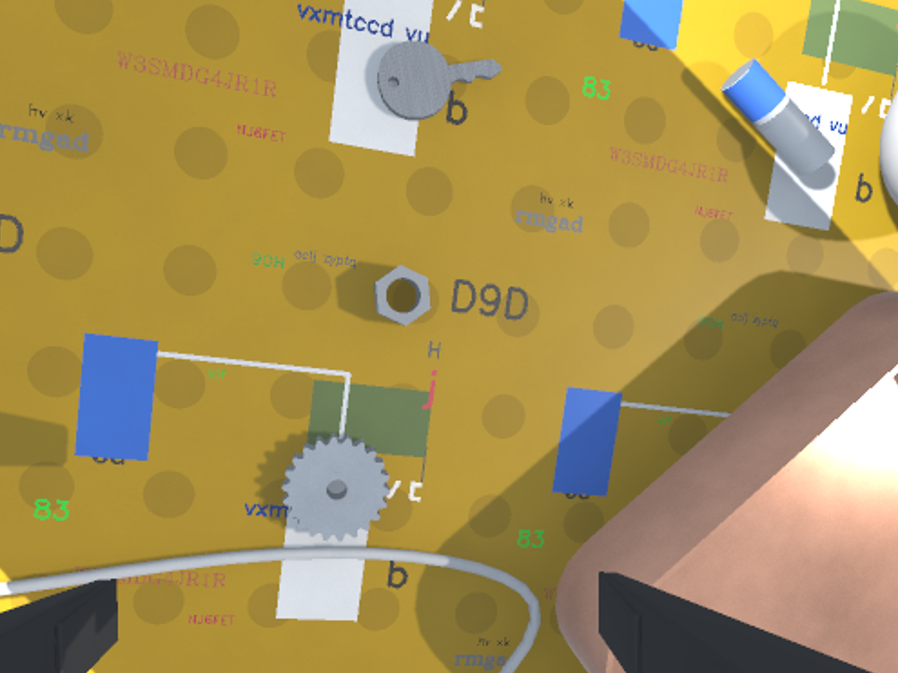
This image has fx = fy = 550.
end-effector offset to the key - right 2 centimetres; up 15 centimetres; forward 9 centimetres
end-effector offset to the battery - right 16 centimetres; up 15 centimetres; forward 10 centimetres
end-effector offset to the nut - right 1 centimetre; up 8 centimetres; forward 9 centimetres
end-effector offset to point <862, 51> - right 20 centimetres; up 18 centimetres; forward 11 centimetres
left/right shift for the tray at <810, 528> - right 19 centimetres
